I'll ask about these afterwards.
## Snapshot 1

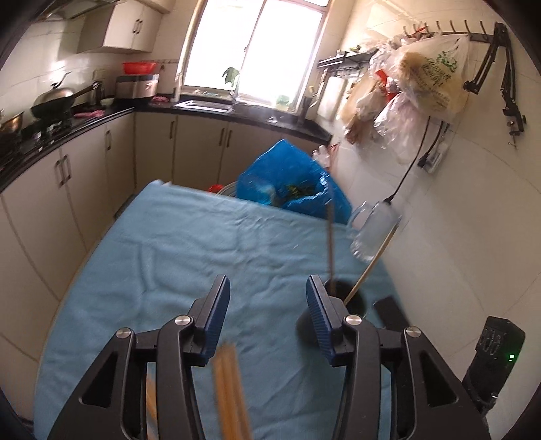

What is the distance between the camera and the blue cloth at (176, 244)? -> 389 millimeters
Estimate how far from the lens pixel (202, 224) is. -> 455 millimeters
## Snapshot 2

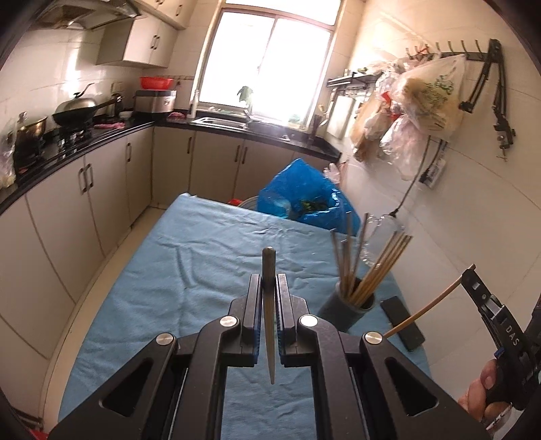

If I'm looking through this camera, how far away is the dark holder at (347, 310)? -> 311 millimeters
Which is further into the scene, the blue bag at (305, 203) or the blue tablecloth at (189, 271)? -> the blue bag
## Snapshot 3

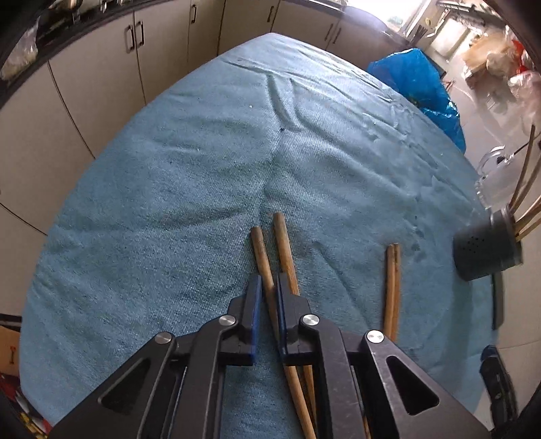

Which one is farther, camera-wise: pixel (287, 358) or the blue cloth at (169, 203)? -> the blue cloth at (169, 203)
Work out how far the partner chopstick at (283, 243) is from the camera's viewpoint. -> 137 millimeters
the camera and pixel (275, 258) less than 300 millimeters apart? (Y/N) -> Y
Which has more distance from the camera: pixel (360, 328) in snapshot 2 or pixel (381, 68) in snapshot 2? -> pixel (381, 68) in snapshot 2
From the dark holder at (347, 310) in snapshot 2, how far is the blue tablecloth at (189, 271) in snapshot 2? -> 308 millimeters
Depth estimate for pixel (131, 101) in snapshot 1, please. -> 1060 millimeters
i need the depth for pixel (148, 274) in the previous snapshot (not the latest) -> 351 millimeters
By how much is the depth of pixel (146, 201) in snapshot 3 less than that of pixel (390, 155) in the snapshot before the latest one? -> 539 millimeters
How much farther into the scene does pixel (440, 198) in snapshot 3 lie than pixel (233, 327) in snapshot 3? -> 146 millimeters
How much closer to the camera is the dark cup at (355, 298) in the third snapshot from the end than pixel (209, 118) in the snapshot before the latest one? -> 1321 millimeters
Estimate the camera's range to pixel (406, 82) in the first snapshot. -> 389 millimeters
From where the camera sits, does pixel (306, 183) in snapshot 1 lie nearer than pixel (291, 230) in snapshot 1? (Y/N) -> N
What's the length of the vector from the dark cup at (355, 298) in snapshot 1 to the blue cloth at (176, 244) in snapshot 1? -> 345 millimeters
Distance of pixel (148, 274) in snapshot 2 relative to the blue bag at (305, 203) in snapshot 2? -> 736 millimeters
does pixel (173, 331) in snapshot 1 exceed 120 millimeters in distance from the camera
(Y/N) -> N
